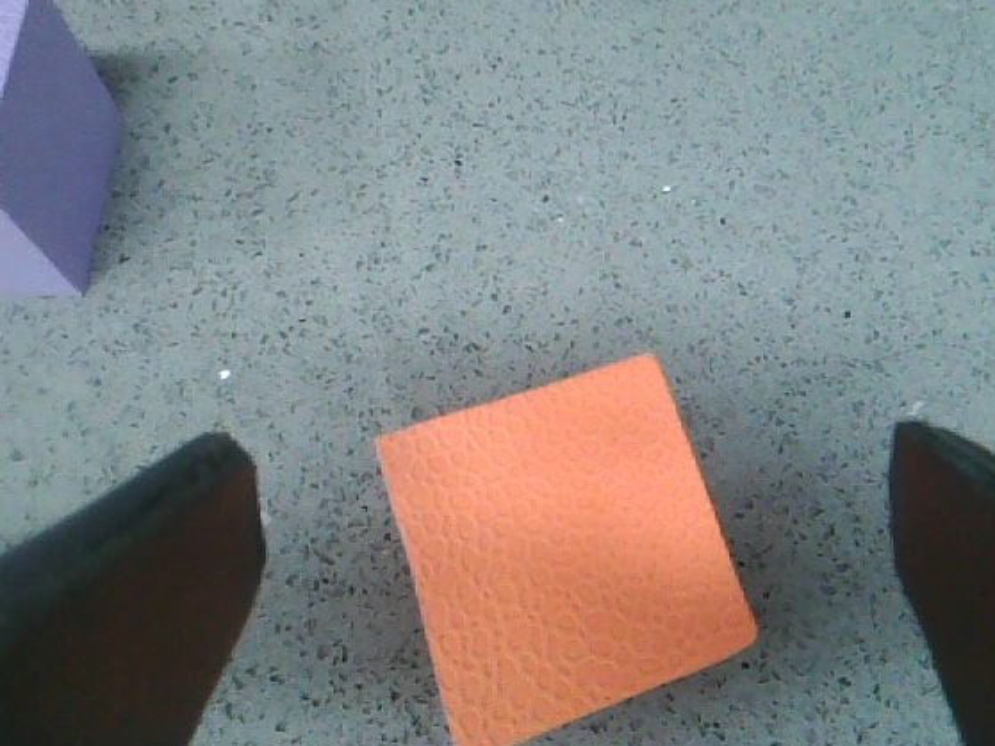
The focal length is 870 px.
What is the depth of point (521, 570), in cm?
16.2
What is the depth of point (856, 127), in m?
0.288
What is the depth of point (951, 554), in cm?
8.8
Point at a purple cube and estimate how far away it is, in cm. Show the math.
Pixel: (61, 124)
Endpoints: (60, 16), (60, 295)
Size in the image = 295 - 16 = 279 px
Real size ≈ 7.1 cm
Distance from the camera = focal length × real size / size in the image = 870 × 7.1 / 279 = 22.1 cm
